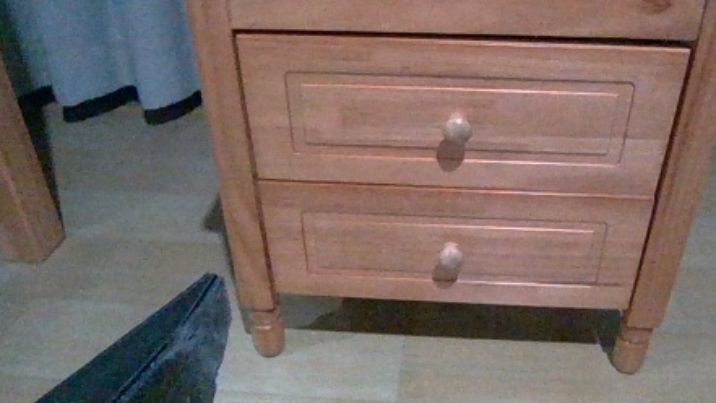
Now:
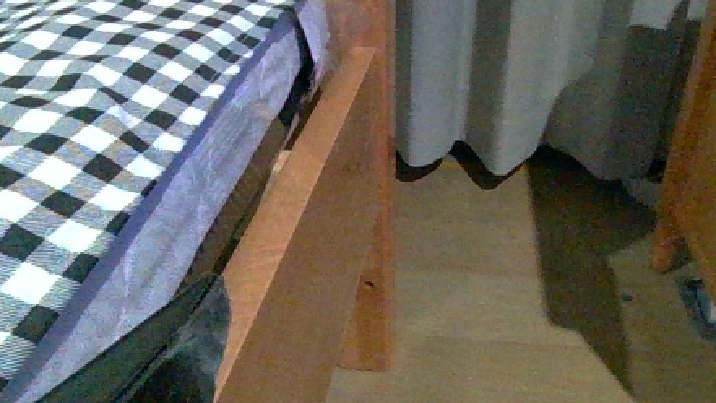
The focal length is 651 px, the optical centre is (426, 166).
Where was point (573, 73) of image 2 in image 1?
hidden
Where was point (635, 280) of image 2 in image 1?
hidden
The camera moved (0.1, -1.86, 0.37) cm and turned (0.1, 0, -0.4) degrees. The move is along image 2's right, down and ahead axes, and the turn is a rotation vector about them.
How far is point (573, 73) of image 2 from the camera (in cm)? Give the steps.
Same point in image 1: hidden, so can't triangulate
Estimated depth ~ 104.0 cm
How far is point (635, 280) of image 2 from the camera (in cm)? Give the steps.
Same point in image 1: hidden, so can't triangulate
Estimated depth ~ 89.2 cm
